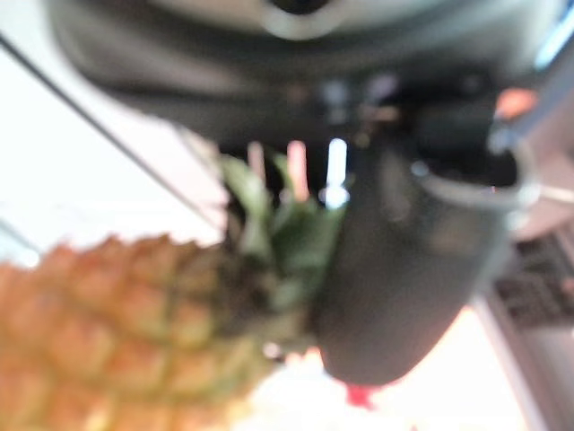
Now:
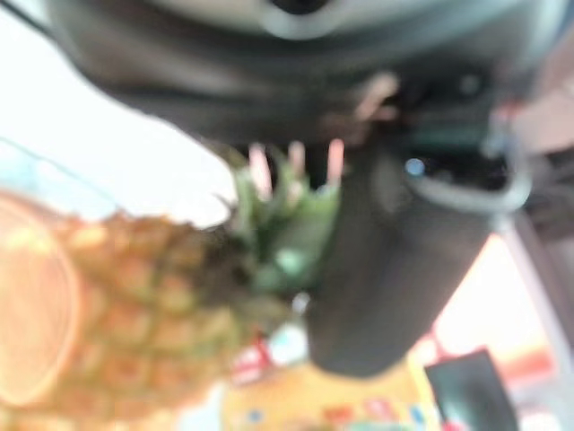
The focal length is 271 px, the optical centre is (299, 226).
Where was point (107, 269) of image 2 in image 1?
moved
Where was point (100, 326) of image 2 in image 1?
moved
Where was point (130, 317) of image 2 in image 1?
moved
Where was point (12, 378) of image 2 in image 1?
out of view
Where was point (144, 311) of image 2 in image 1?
moved
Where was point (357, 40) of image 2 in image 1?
on the gripper
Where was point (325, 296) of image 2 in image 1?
on the gripper
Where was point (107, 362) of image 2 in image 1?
moved
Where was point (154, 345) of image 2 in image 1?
moved
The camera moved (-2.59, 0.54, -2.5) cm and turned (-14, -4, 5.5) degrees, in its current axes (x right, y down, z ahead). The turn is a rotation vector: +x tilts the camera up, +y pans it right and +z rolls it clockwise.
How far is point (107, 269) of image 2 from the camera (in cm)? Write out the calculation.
In image 1: it moved, so can't triangulate
Depth ~ 7.3 cm
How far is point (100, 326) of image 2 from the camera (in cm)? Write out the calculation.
In image 1: it moved, so can't triangulate
Depth ~ 7.0 cm
